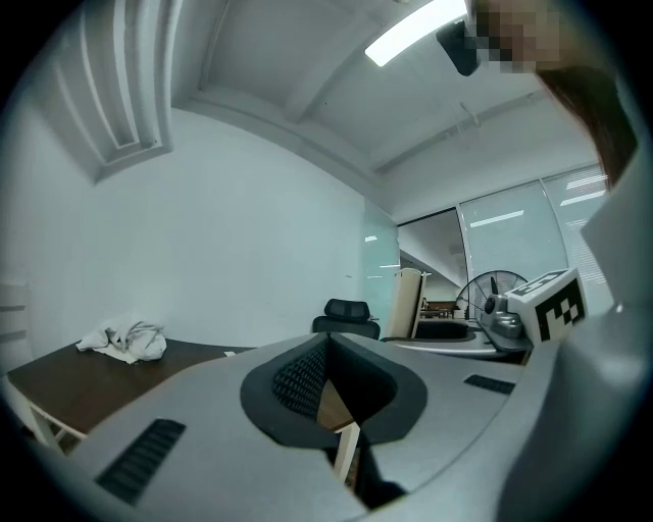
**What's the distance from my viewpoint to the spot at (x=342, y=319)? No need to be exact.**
1.3 m

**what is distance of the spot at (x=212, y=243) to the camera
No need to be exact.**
0.9 m

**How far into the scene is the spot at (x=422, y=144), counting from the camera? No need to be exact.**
2.0 m

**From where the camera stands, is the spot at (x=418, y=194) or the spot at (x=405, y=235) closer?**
The spot at (x=418, y=194)

